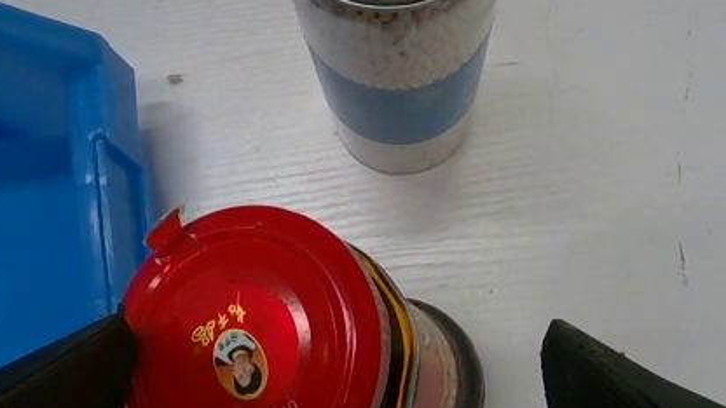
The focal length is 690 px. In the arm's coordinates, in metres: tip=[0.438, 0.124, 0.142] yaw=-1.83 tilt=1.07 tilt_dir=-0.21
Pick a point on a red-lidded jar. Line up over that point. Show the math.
Red-lidded jar: at (292, 380)
Where the gripper would land: (336, 335)
Offset right in the picture ~ -0.007 m
Offset up in the picture ~ -0.010 m
Picture right, in the arm's axes = (cos(yaw), sin(yaw)) = (cos(-1.83), sin(-1.83)) = (-0.256, -0.967)
Picture up, in the arm's axes = (-sin(yaw), cos(yaw)) = (0.967, -0.256)
Move = offset right * picture right + offset up * picture up = -0.007 * (-0.256, -0.967) + (-0.010) * (0.967, -0.256) = (-0.008, 0.009) m
Target = tip + move = (0.438, 0.124) + (-0.008, 0.009) = (0.430, 0.133) m
Distance to move = sqrt((-0.008)**2 + 0.009**2) = 0.012 m
Already lined up (within 0.02 m)? 0.012 < 0.02, so yes
